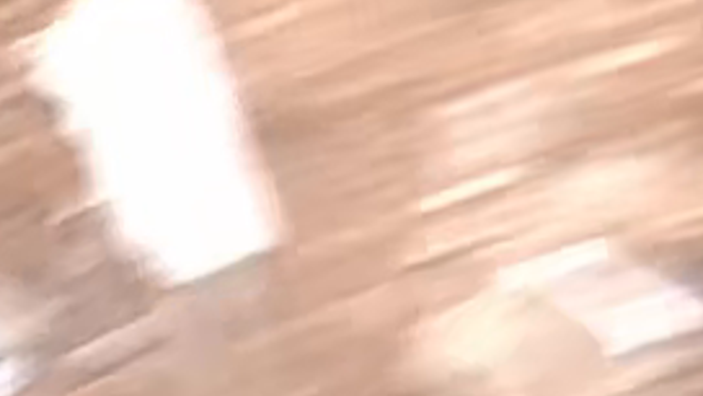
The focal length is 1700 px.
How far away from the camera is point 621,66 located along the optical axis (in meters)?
0.579

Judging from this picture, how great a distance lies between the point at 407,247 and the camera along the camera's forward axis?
1.789ft

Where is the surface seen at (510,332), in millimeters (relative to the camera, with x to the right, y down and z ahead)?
(49, 41, 539)

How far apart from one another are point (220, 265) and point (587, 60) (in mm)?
144

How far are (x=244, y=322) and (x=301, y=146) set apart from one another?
0.064m

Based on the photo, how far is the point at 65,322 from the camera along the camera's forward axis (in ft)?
1.726

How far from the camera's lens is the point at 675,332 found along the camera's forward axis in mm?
544

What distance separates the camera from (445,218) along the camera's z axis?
550mm

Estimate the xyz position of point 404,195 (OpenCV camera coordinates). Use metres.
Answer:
(0.017, -0.001, 0.552)

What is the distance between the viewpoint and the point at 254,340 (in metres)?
0.527

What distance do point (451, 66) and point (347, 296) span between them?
0.092m

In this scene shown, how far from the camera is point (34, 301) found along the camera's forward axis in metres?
0.530

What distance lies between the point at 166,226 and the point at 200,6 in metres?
0.084

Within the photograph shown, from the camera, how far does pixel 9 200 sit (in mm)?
550

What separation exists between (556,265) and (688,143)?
0.062 metres

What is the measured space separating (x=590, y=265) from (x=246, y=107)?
121 millimetres

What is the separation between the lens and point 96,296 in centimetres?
53.3

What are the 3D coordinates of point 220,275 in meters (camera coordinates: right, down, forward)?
(-0.041, 0.024, 0.535)
